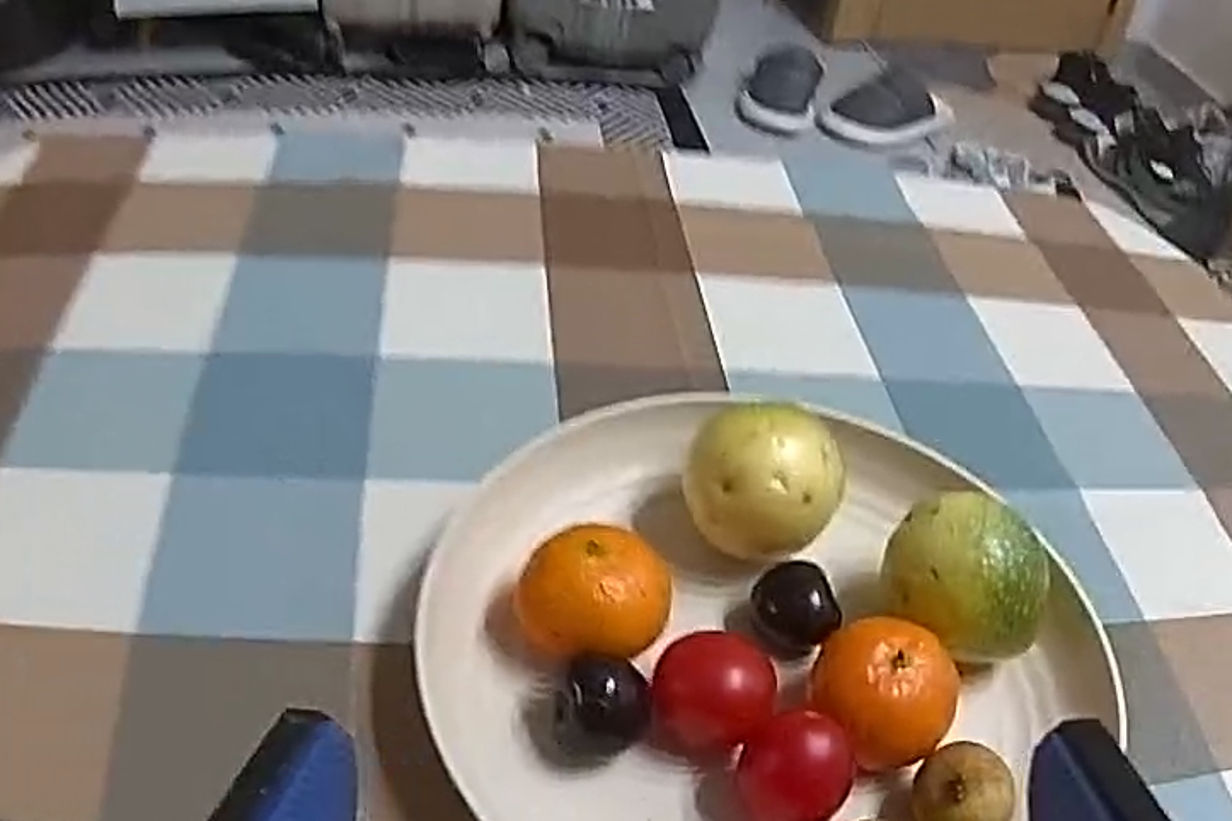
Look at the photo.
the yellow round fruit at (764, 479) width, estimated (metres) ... 0.049
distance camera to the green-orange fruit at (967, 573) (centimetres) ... 28.4
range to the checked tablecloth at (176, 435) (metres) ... 0.327
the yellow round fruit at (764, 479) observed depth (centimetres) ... 29.7
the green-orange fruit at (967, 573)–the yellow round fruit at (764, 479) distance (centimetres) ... 6.3
